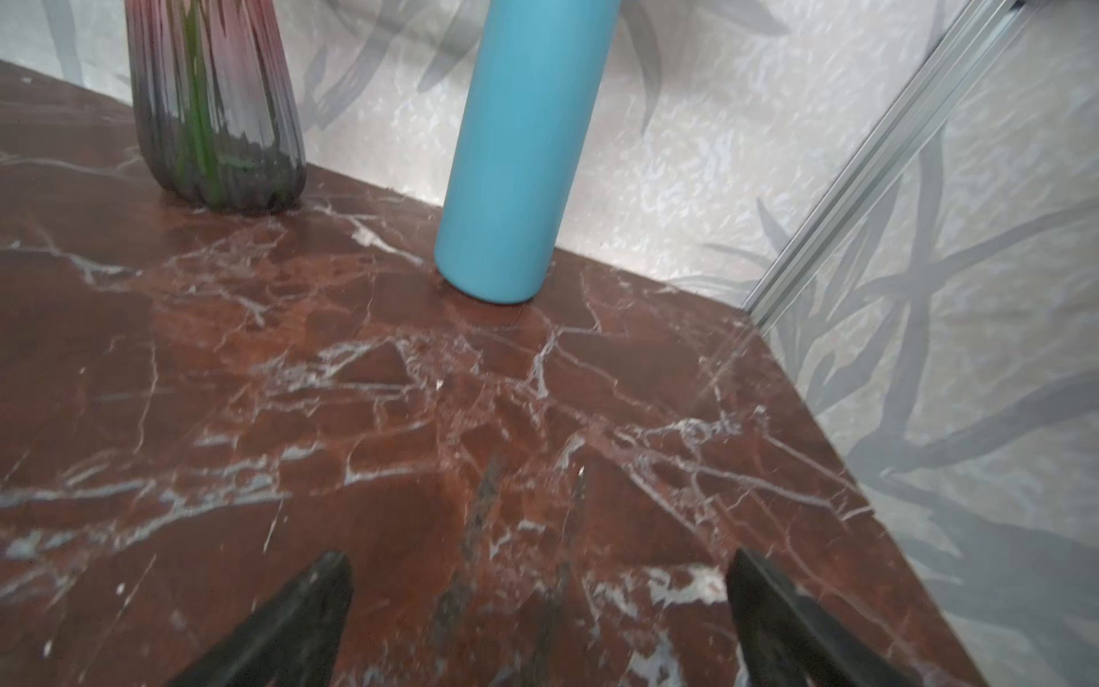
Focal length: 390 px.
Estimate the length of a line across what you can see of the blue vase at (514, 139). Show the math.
Real size: about 8.4 cm
Opposite edges: (461, 125), (578, 157)
Size in the image = sqrt((578 - 461)^2 + (157 - 125)^2) = 121 px
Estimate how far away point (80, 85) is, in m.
0.401
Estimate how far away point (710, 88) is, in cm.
39.5
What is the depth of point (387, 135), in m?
0.425
